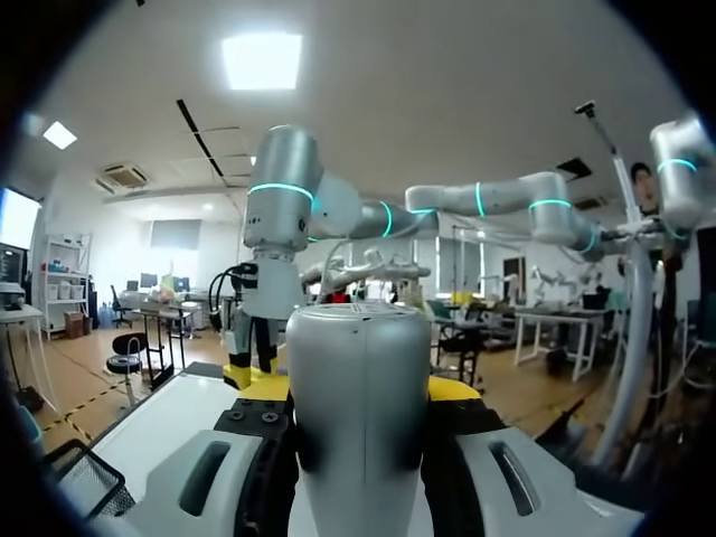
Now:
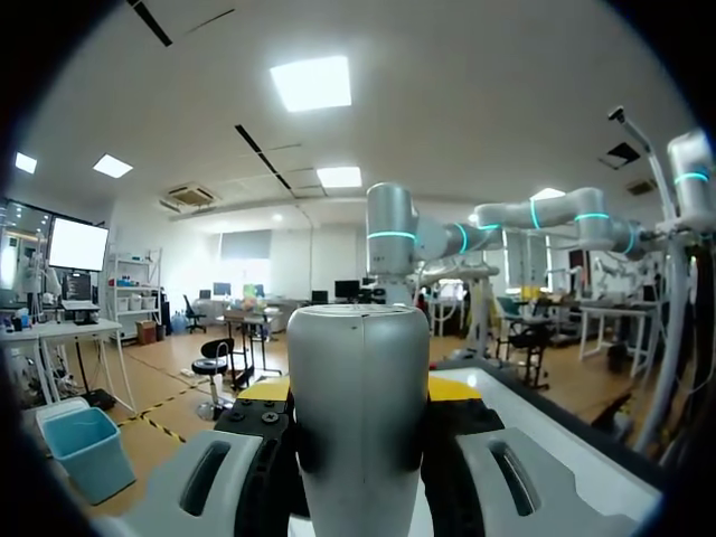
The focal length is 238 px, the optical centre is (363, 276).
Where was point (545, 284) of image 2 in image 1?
[477, 290]
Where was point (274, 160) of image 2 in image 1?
[210, 143]
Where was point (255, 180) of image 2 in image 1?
[189, 163]
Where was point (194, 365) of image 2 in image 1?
[108, 362]
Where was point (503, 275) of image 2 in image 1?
[434, 280]
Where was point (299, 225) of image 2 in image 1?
[228, 216]
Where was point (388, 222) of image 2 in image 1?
[274, 170]
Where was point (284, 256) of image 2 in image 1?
[212, 249]
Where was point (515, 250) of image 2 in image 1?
[448, 254]
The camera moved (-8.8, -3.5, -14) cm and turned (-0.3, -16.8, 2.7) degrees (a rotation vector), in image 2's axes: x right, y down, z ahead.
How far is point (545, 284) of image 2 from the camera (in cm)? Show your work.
In image 1: (477, 290)
Lens distortion: too large to triangulate
Estimated depth ~ 387.0 cm
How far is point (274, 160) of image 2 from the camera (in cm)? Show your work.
In image 1: (210, 143)
Lens distortion: too large to triangulate
Estimated depth ~ 260.5 cm
